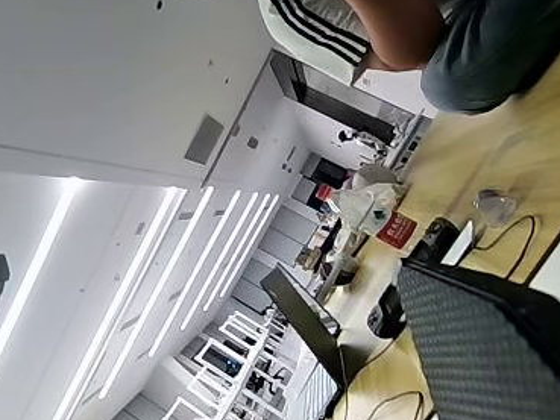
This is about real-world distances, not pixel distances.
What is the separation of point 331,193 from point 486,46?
1.117ft

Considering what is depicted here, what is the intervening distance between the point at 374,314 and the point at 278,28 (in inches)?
24.88

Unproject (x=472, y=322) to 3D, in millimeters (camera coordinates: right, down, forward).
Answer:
(29, 17, 75)

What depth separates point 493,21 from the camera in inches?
32.61

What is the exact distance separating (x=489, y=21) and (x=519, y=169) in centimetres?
31.0

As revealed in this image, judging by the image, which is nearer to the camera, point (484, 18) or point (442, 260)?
point (442, 260)

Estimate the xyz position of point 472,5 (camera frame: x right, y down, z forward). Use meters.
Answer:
(0.327, -0.352, 0.890)

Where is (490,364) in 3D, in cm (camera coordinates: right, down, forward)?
(3.0, 2.3, 7.1)

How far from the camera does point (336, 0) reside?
0.956 metres

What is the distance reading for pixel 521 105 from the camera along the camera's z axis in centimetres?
85.0

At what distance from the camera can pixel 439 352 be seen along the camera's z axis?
0.086 m

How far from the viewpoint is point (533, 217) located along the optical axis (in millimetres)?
520

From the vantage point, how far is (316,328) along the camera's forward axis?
0.964 metres

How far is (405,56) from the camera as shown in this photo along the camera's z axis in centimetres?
92.1

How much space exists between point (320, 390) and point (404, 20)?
699 millimetres

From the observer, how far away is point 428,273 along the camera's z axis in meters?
0.090

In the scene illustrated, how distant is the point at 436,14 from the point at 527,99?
218mm

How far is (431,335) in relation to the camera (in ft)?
0.290

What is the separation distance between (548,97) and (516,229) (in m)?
0.287
